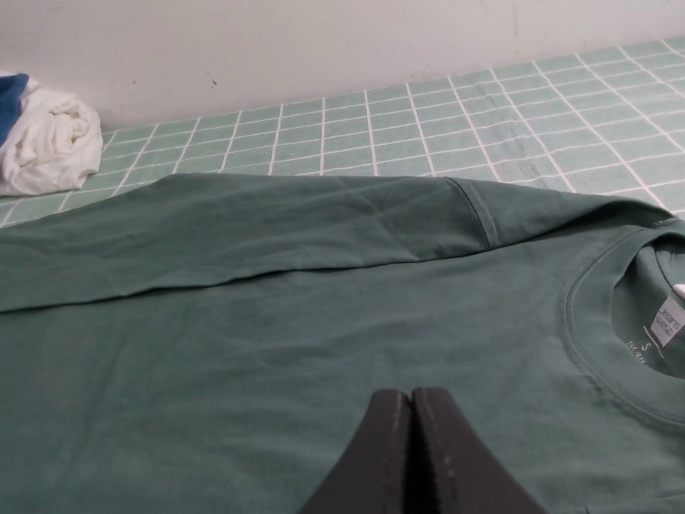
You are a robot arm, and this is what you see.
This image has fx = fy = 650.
How far into the scene is the collar, counting from the camera in cm?
=> Around 34.2 cm.
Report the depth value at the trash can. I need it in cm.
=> I can't find the trash can in this picture.
